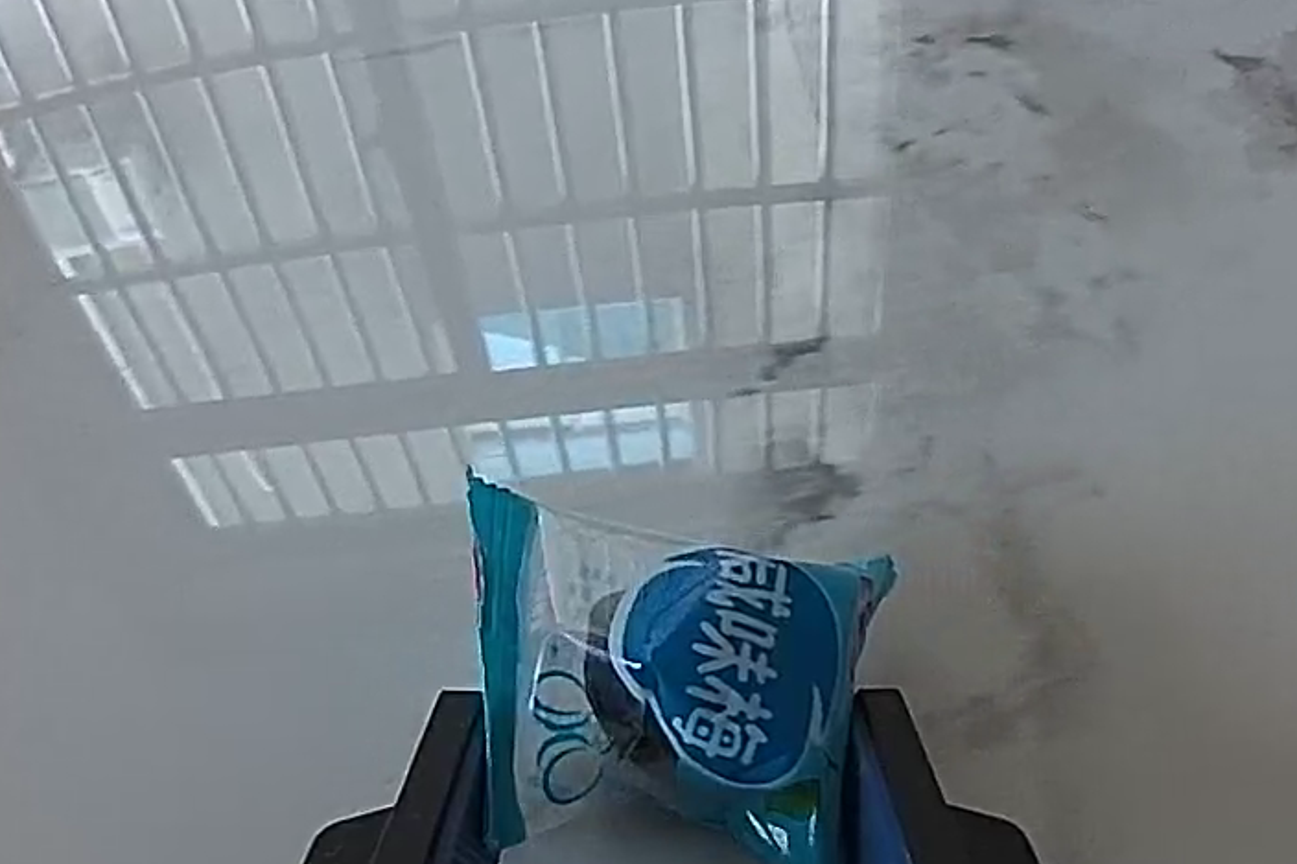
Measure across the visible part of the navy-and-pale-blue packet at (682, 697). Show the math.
Actual size ≈ 3.9 cm
Edges: (482, 660), (849, 729)
Apparent size = √((849 − 482)² + (729 − 660)²) = 373 px
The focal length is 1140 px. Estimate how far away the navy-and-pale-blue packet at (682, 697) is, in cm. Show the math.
Depth = focal length × actual size / apparent size = 1140 × 3.9 / 373 = 11.9 cm
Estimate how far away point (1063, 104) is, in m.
0.21
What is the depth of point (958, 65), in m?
0.22
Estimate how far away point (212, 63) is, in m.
0.25
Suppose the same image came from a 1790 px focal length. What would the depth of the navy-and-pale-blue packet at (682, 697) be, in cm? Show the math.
Depth = focal length × actual size / apparent size = 1790 × 3.9 / 373 = 18.7 cm
